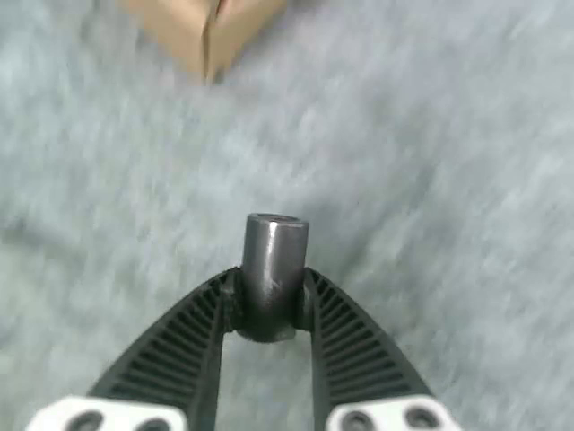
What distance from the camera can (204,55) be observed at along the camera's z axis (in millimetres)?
145

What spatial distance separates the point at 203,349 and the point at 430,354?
109 millimetres

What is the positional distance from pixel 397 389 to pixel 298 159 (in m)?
0.106

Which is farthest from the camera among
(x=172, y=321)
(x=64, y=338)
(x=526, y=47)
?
(x=526, y=47)

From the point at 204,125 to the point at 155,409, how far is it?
11.7 centimetres

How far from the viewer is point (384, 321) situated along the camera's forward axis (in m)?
0.165

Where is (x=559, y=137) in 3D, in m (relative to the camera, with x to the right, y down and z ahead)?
(0.132, -0.036, 0.195)

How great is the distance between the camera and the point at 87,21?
0.164 meters

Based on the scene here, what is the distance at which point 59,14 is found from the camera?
0.163 metres

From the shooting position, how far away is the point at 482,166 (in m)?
0.185

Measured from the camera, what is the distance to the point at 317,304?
0.111m

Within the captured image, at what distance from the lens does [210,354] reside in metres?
0.094

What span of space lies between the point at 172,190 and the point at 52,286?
0.054m

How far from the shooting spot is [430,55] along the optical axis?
0.190 meters

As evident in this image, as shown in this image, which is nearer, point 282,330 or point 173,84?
point 282,330

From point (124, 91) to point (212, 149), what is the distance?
41 mm

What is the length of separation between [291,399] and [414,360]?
52mm

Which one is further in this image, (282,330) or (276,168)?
(276,168)

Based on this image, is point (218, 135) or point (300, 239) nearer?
point (300, 239)

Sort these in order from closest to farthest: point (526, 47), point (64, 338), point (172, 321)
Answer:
point (172, 321), point (64, 338), point (526, 47)

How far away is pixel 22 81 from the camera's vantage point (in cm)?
15.6

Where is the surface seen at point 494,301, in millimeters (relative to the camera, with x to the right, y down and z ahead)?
(91, 38, 175)

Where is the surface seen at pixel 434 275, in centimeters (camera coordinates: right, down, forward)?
(6.4, 2.7, 17.2)
